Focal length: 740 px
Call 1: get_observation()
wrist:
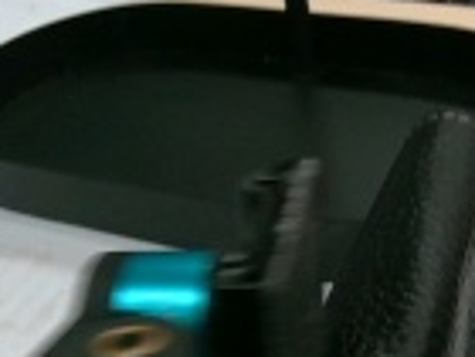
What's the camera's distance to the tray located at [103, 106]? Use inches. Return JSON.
{"value_in": 16.4}
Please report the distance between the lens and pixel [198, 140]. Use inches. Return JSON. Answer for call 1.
{"value_in": 14.5}
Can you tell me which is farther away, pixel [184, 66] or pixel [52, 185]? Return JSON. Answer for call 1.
{"value": "pixel [184, 66]"}
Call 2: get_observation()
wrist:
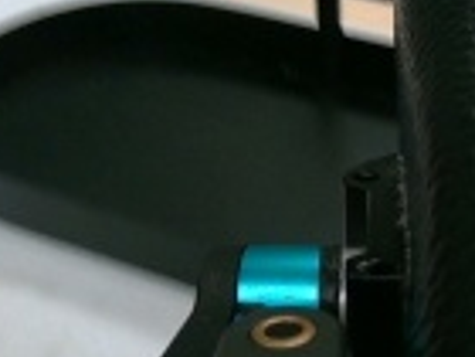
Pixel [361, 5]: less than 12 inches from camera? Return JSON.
{"value": false}
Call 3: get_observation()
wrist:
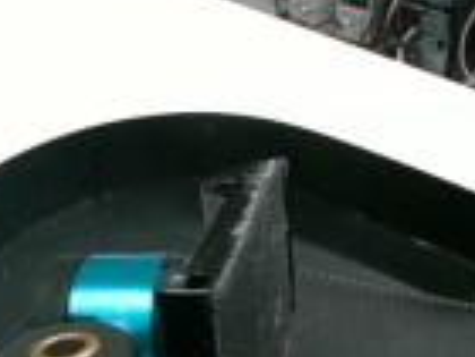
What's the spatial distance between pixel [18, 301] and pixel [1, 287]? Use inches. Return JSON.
{"value_in": 0.3}
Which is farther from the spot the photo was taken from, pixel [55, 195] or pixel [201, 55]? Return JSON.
{"value": "pixel [201, 55]"}
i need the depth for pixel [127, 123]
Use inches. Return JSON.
{"value_in": 10.5}
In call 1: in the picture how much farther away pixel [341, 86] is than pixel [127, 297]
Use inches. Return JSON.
{"value_in": 11.6}
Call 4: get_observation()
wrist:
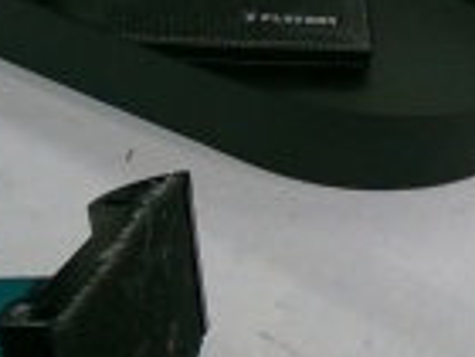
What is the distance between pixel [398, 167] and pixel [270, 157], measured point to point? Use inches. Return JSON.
{"value_in": 1.6}
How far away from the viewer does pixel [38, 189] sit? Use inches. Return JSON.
{"value_in": 9.1}
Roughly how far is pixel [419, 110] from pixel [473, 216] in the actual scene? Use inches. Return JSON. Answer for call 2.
{"value_in": 0.9}
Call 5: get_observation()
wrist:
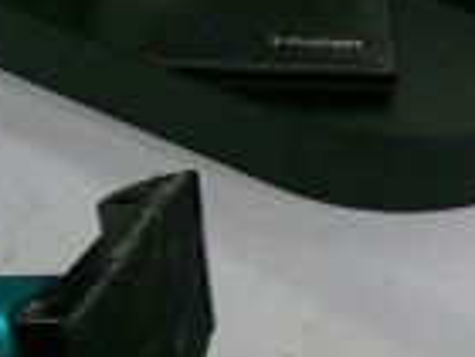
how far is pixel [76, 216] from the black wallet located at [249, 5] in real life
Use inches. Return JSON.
{"value_in": 4.1}
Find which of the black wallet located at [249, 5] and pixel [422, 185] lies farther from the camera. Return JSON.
{"value": "black wallet located at [249, 5]"}
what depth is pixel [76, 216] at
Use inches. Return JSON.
{"value_in": 9.1}
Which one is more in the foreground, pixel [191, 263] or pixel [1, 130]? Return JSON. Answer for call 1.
{"value": "pixel [191, 263]"}
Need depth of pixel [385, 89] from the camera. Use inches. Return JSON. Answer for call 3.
{"value_in": 13.7}
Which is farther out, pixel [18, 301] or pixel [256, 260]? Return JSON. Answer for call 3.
{"value": "pixel [18, 301]"}
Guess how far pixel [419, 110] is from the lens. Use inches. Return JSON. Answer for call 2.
{"value_in": 3.8}
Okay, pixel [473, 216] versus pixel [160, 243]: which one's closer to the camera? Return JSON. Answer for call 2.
{"value": "pixel [473, 216]"}
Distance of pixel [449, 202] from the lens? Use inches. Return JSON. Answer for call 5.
{"value_in": 8.6}
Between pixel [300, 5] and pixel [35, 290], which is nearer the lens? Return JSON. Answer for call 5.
{"value": "pixel [35, 290]"}
